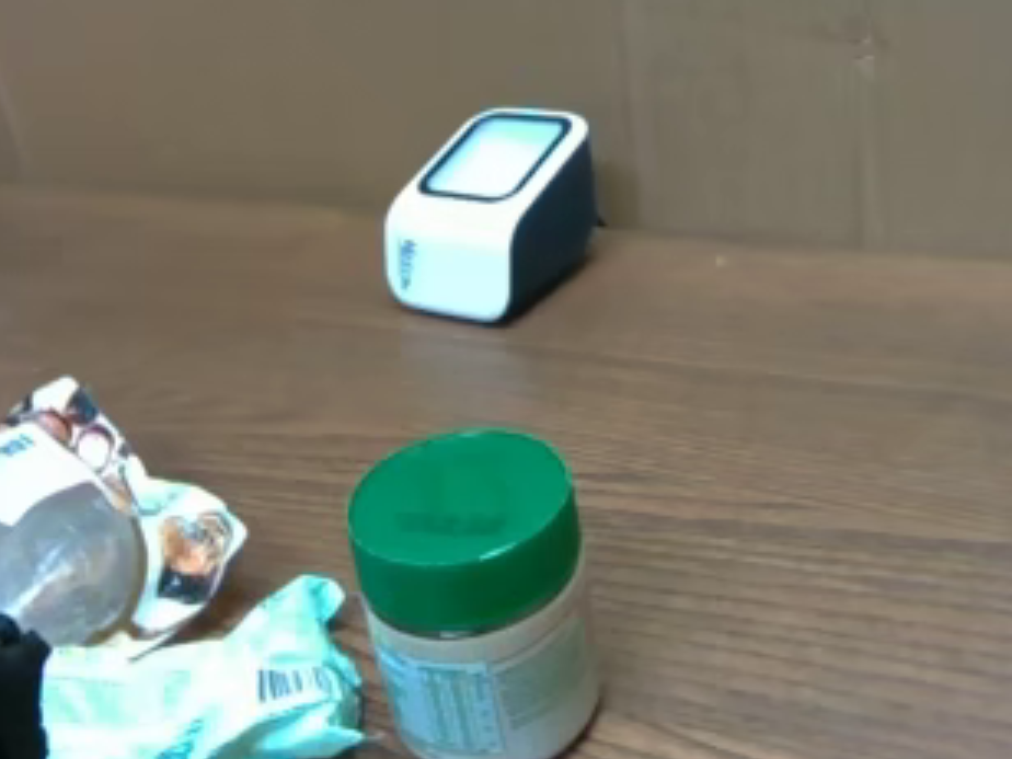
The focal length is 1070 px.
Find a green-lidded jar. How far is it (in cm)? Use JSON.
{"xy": [461, 507], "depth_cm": 30.3}
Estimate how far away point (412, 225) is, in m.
0.60
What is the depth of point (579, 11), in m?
0.67
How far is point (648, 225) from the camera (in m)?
0.70
